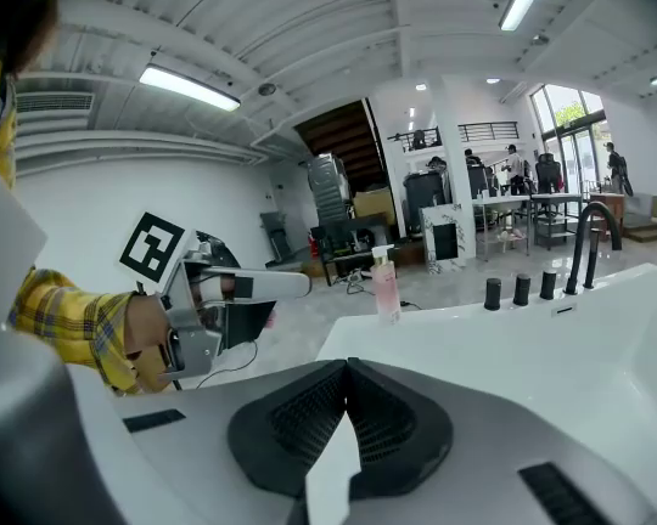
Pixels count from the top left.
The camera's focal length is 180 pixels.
Would you say the bottle at <385, 281> or the point at <467, 244> is farther from the camera? Answer in JSON. -> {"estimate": "point at <467, 244>"}
the depth at the point at <363, 282> in metres? Answer in JSON. -> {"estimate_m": 2.36}
Estimate depth: the point at <250, 249>. (Unit: metres) Answer in JSON. -> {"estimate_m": 3.40}
From where this photo was taken, how far away is the point at <205, 266> in metres? Answer in JSON. -> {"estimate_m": 0.16}
Quick one: how much further out is the point at <479, 244> than the point at <206, 349> in metres? Answer in JSON. -> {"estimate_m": 2.09}
how far away is the point at <207, 178> from the camera in this shot
(Unit: metres) Answer in JSON. -> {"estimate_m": 2.74}
